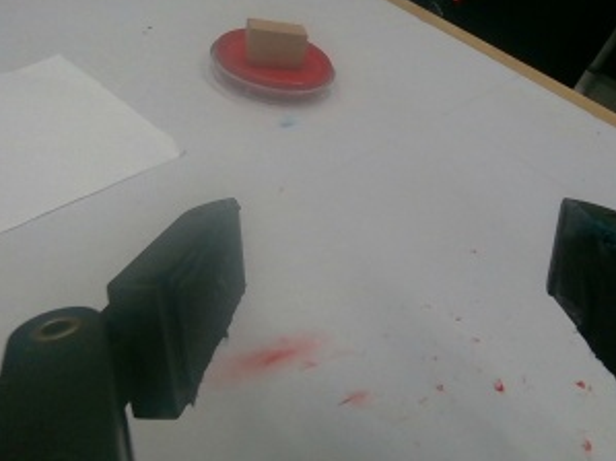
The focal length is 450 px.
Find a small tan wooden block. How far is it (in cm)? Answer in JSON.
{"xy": [277, 38], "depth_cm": 26.9}
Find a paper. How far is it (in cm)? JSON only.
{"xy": [36, 138], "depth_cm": 20.3}
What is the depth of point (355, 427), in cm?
14.9
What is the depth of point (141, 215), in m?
0.188
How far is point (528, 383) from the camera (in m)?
0.181
